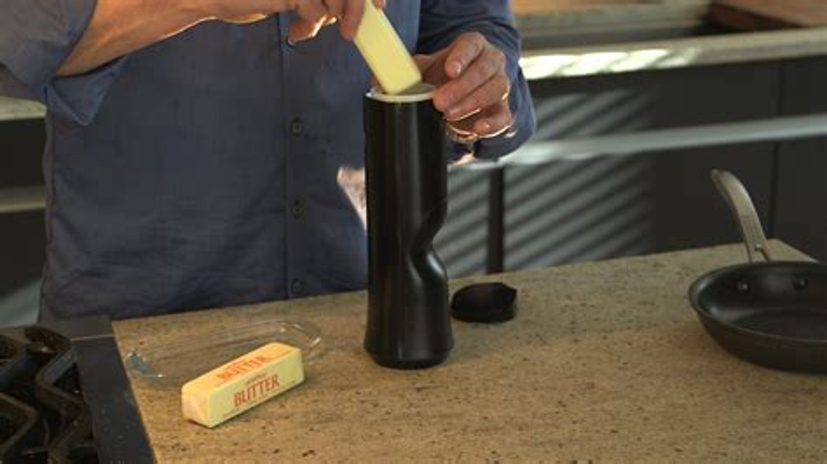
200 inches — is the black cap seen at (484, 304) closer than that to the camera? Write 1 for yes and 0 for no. 1
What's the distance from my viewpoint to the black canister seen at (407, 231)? 179 centimeters
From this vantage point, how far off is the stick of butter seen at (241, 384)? 174 centimeters
